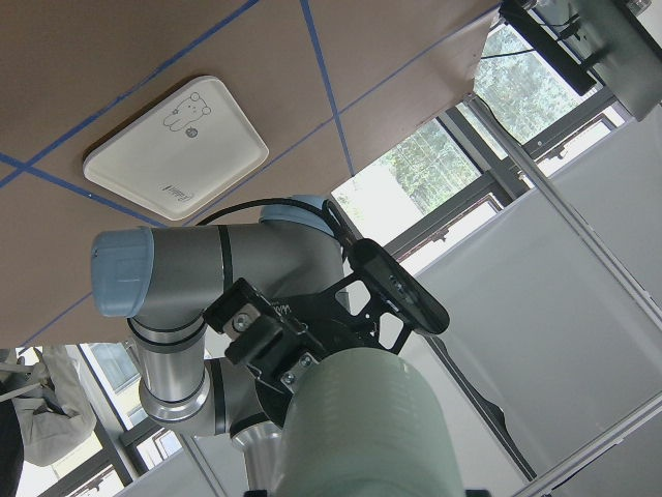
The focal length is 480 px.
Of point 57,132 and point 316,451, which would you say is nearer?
point 316,451

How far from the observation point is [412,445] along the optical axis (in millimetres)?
134

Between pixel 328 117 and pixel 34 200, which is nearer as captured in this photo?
pixel 34 200

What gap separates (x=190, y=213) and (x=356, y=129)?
0.407 metres

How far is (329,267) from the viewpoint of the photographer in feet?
1.462

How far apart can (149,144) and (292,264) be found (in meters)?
0.361

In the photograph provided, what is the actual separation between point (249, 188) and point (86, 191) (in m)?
0.368

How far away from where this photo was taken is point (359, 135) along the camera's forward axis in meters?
1.100

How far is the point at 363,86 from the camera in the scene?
0.910 meters

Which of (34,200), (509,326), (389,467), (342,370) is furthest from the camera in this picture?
(509,326)

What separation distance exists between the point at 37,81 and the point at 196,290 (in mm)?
280

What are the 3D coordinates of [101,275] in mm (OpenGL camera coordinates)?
(-187, -21, -393)

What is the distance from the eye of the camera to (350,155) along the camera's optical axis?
118.4 cm

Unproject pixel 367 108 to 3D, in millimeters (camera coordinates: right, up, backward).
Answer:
(76, 297, -1001)

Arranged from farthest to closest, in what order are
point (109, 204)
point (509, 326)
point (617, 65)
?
point (509, 326)
point (617, 65)
point (109, 204)

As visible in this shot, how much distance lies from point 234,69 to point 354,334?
1.533 ft

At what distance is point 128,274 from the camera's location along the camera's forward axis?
39.7 cm

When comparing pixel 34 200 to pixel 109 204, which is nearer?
pixel 34 200

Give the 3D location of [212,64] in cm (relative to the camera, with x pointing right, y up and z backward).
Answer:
(-15.2, 23.9, -61.8)

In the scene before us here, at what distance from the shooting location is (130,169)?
0.697 m

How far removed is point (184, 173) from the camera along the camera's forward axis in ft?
2.595

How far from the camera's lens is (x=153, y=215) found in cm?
85.4

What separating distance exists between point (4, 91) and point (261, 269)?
0.315 m
